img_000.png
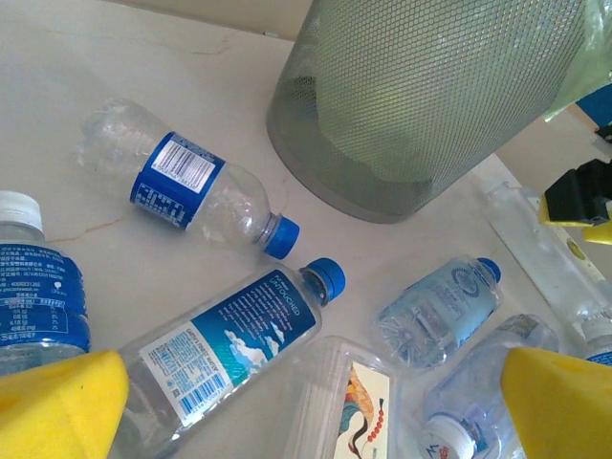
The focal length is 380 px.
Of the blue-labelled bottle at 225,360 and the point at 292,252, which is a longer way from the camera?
point at 292,252

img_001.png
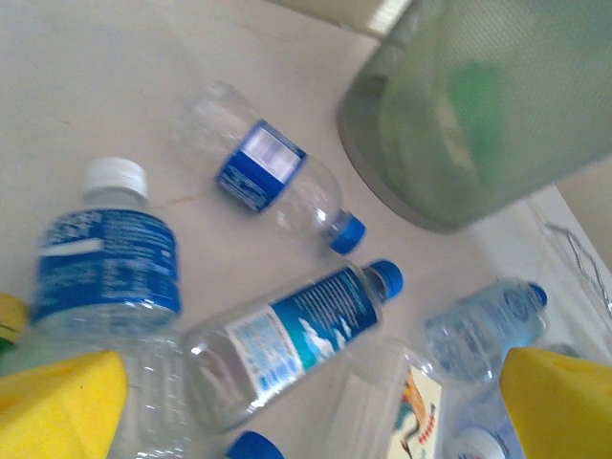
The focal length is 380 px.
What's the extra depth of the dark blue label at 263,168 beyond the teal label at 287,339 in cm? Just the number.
5

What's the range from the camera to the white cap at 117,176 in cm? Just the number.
20

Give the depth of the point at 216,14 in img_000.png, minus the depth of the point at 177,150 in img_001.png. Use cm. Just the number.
21

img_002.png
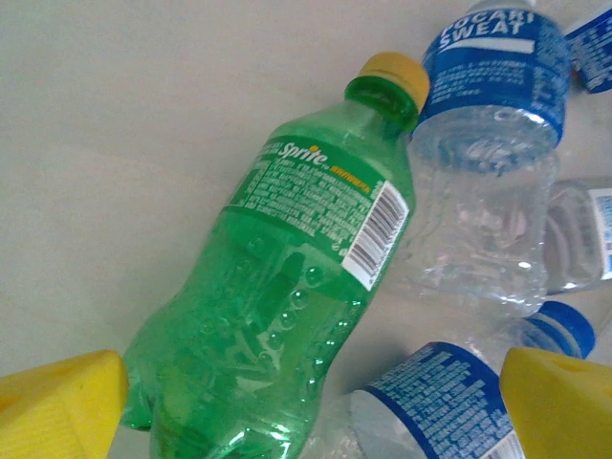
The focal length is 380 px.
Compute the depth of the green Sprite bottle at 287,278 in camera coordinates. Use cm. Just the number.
10

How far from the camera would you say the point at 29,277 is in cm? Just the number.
13

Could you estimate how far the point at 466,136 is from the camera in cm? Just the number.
14

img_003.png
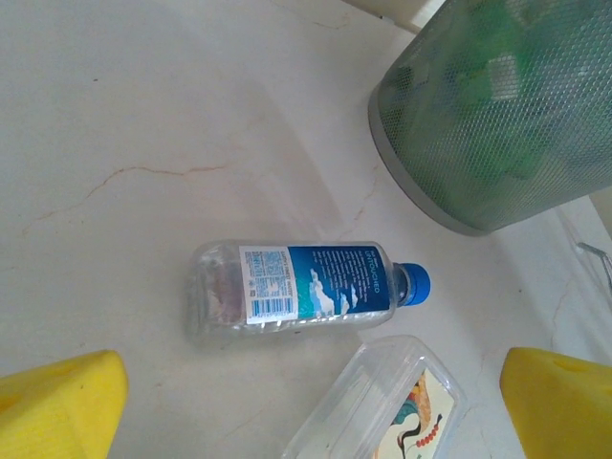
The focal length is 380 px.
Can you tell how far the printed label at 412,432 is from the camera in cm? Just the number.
19

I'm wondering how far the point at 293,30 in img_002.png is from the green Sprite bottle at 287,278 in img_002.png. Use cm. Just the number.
13

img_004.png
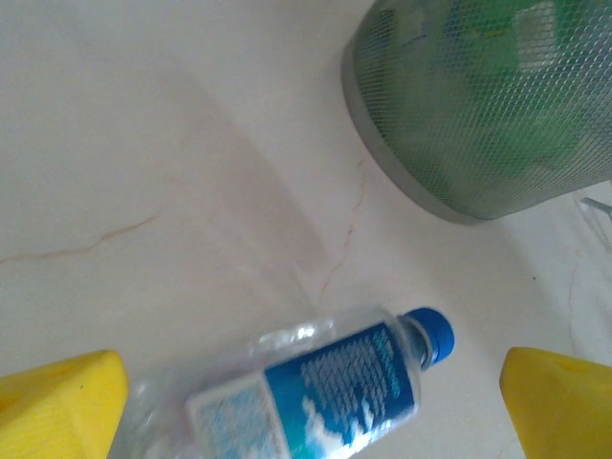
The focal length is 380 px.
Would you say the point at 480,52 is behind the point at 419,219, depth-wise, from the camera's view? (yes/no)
no

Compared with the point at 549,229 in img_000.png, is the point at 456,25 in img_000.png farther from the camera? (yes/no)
no

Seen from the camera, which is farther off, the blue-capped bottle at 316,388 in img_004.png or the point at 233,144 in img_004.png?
point at 233,144 in img_004.png

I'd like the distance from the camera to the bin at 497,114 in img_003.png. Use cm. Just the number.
28

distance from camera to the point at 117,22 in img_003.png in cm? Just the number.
28

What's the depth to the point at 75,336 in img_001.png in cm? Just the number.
15

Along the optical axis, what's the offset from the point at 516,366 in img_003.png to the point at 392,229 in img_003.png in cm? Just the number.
25

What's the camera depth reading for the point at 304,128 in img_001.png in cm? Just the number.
37

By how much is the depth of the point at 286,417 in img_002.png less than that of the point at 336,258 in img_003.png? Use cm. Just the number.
12

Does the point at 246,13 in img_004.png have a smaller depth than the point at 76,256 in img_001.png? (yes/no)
no

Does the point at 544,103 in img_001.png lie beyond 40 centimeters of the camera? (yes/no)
no

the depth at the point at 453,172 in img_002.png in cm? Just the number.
14

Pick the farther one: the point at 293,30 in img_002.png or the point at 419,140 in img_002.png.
point at 293,30 in img_002.png

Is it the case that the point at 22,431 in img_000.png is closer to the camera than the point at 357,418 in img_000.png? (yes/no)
yes

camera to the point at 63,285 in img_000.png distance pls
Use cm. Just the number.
17

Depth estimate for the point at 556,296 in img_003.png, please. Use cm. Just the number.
43

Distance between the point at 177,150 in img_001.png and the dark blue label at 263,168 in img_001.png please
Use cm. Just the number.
8

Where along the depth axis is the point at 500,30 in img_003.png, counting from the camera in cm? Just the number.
27

